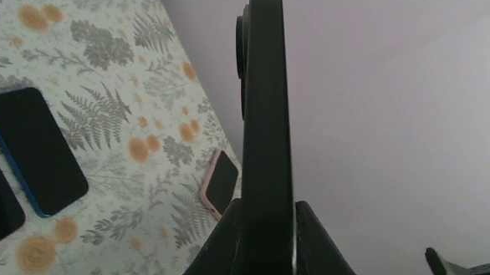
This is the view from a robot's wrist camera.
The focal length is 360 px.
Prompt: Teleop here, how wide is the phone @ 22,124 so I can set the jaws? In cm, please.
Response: That'd be about 6.7 cm.

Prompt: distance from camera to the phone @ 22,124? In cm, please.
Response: Roughly 40.4 cm.

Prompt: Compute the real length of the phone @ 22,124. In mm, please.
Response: Estimated 144 mm.

